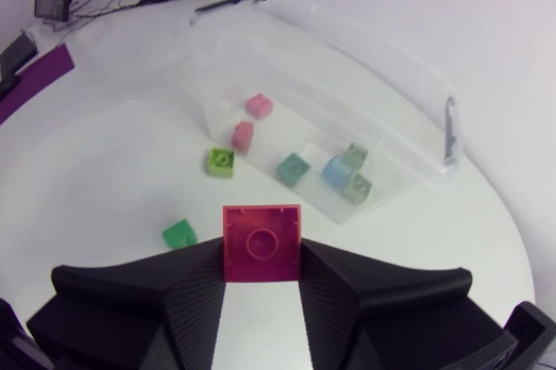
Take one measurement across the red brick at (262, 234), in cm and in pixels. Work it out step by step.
Actual size ≈ 3.2 cm
Opposite edges: (262, 205), (262, 281)
Size in pixels = 281 − 205 = 76 px
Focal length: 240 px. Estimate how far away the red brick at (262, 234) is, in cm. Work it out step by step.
Distance = focal length × actual size ÷ size in pixels = 240 × 3.2 ÷ 76 = 10.1 cm
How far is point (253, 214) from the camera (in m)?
0.099
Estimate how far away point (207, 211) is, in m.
0.282
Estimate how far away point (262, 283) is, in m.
0.248
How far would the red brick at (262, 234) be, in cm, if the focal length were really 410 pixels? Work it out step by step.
Distance = focal length × actual size ÷ size in pixels = 410 × 3.2 ÷ 76 = 17.3 cm
